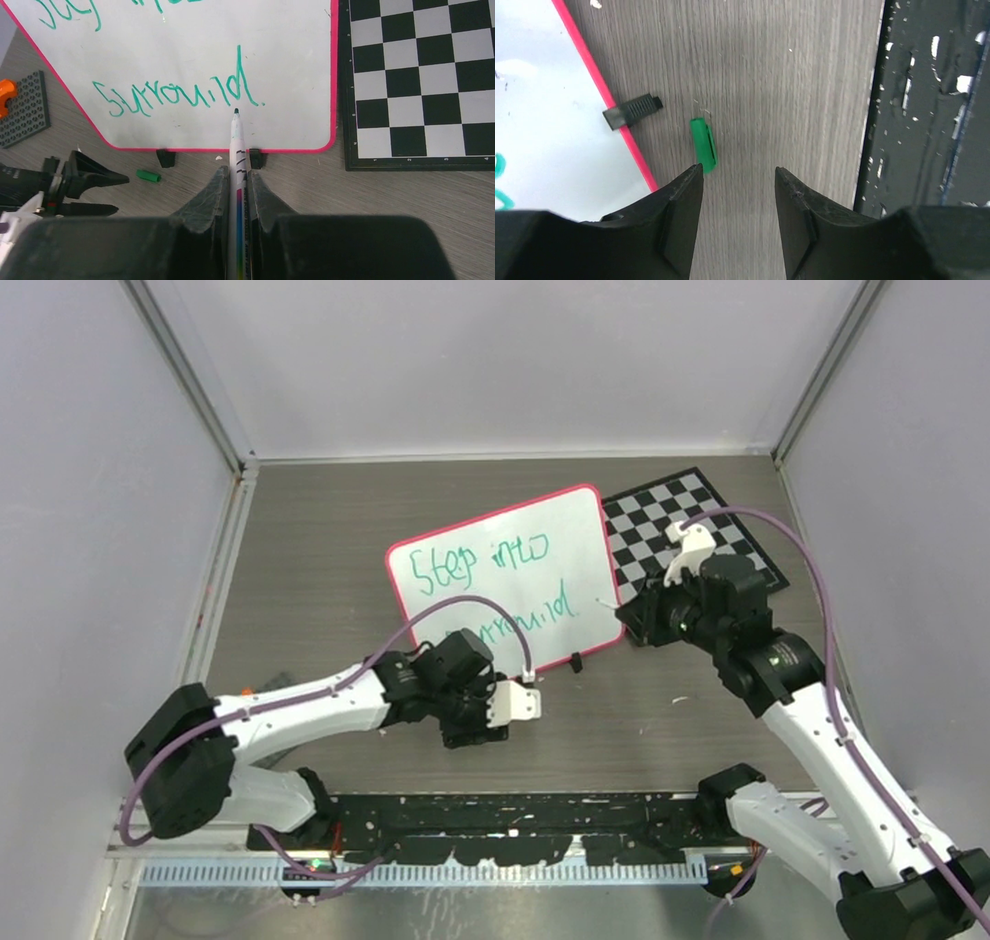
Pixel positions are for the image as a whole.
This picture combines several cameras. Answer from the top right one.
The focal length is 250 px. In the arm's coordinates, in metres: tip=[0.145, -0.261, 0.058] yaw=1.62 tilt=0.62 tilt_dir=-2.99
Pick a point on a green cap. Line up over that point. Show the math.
Green cap: pixel (703, 145)
Spot straight below the gripper: (743, 149)
Gap right in the picture ≈ -0.029 m
Gap up in the picture ≈ 0.004 m
Picture right, in the arm's axes = (cos(yaw), sin(yaw)) = (cos(1.62), sin(1.62)) = (-0.049, 0.999)
Picture up, in the arm's axes = (-sin(yaw), cos(yaw)) = (-0.999, -0.049)
Move = gap right · picture right + gap up · picture up = -0.029 · (-0.049, 0.999) + 0.004 · (-0.999, -0.049) = (-0.003, -0.029) m
Target = tip + move = (0.145, -0.261) + (-0.003, -0.029) = (0.142, -0.290) m
Distance to move = √((-0.003)² + (-0.029)²) = 0.029 m
Lined up to begin with (within 0.02 m)? 0.029 ≥ 0.02, so no
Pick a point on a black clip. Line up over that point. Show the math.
Black clip: pixel (632, 111)
Spot straight below the gripper: (743, 149)
Gap right in the picture ≈ -0.067 m
Gap up in the picture ≈ 0.033 m
Picture right, in the arm's axes = (cos(yaw), sin(yaw)) = (cos(1.62), sin(1.62)) = (-0.049, 0.999)
Picture up, in the arm's axes = (-sin(yaw), cos(yaw)) = (-0.999, -0.049)
Move = gap right · picture right + gap up · picture up = -0.067 · (-0.049, 0.999) + 0.033 · (-0.999, -0.049) = (-0.030, -0.069) m
Target = tip + move = (0.145, -0.261) + (-0.030, -0.069) = (0.115, -0.330) m
Distance to move = √((-0.030)² + (-0.069)²) = 0.075 m
Lined up to begin with (within 0.02 m)? 0.075 ≥ 0.02, so no
